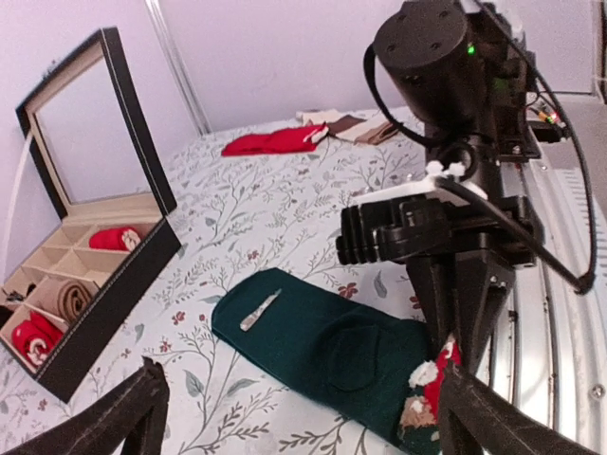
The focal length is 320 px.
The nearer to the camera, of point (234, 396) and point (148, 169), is point (234, 396).
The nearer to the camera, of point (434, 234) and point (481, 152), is point (434, 234).
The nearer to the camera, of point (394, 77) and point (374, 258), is point (374, 258).
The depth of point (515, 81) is 19.5 centimetres.
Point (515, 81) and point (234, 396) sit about 32.2 centimetres from each other.
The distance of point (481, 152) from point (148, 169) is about 34.9 centimetres.
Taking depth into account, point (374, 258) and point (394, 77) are 10.5 centimetres apart.
